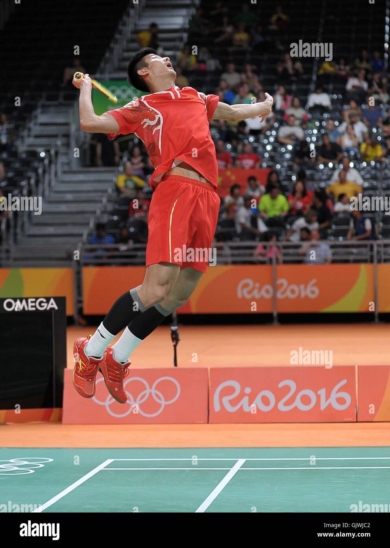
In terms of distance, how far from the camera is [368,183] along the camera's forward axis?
53.7 feet

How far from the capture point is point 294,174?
1709cm

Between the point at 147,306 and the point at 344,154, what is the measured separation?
42.0ft

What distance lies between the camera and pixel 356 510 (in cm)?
477

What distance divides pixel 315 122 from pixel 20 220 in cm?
727

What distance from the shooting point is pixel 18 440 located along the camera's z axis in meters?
7.92

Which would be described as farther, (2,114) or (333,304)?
(2,114)

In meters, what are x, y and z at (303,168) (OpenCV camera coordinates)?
(2.39, -2.33, 17.17)

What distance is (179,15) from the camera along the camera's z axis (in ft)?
79.5

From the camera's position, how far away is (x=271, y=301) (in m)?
15.9

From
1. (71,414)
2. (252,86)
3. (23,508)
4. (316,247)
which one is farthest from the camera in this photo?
(252,86)

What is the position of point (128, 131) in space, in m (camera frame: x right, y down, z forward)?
(-0.42, -0.91, 4.95)

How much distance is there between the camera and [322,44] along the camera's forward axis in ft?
70.3

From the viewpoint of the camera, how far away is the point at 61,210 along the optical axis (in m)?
19.1

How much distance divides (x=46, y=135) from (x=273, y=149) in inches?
254

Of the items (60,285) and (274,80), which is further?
(274,80)

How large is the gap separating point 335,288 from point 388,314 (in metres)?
1.40

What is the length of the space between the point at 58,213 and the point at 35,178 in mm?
1024

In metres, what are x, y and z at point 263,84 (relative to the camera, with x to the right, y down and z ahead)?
(1.77, -4.91, 20.23)

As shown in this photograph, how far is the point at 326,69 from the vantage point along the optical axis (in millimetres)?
19828

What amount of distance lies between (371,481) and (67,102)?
56.7 ft
